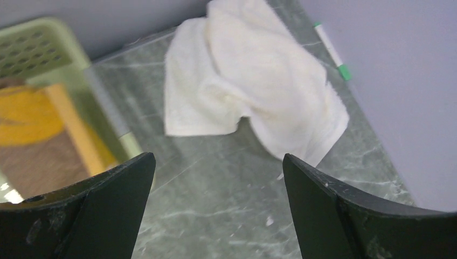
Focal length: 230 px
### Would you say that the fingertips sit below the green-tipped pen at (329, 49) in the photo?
yes

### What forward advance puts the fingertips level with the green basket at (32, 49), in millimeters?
149 mm

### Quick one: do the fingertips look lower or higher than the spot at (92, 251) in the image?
higher

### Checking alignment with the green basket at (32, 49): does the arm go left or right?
left

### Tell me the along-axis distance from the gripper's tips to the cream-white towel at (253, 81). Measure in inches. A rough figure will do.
8 in

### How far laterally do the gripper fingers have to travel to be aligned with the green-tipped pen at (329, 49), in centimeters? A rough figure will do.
right by 20 cm

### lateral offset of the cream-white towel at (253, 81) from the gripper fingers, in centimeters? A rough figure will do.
right by 4 cm

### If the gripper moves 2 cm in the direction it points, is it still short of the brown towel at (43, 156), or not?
yes

